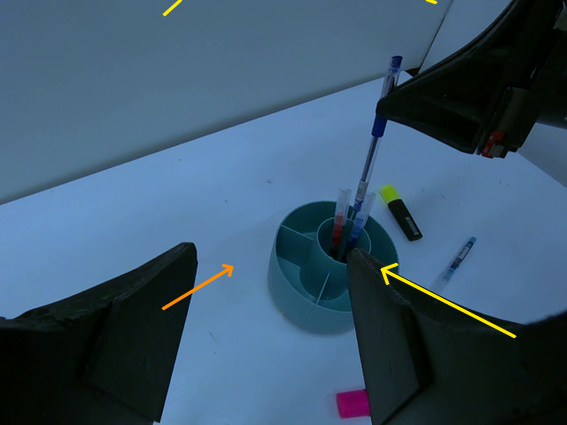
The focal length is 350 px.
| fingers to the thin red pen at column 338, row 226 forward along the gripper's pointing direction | 6.4 inches |
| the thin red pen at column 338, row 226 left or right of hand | right |
